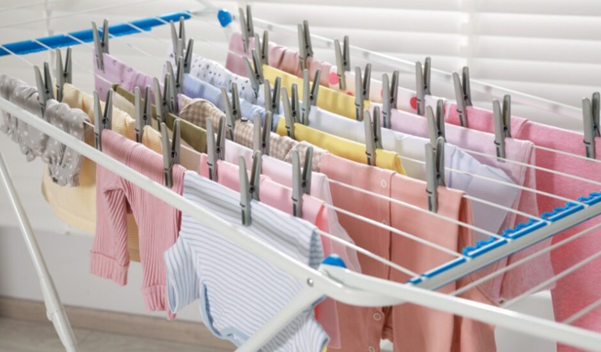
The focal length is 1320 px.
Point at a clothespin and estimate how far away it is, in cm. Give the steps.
Position in the image: (434, 171)
Opposite edges: (431, 210), (437, 138)
Apparent size = √((437 - 431)² + (210 - 138)²) = 72 px
Real size ≈ 7.6 cm
Distance from the camera = focal length × real size / apparent size = 1320 × 7.6 / 72 = 139.3 cm
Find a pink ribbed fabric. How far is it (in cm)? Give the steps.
Position in the image: (144, 214)
Opposite edges: (127, 139), (149, 310)
Apparent size = √((149 - 127)² + (310 - 139)²) = 172 px
Real size ≈ 20.8 cm
Distance from the camera = focal length × real size / apparent size = 1320 × 20.8 / 172 = 159.6 cm
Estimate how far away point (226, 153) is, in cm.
152.6
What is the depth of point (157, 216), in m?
1.56
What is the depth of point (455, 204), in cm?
139.5
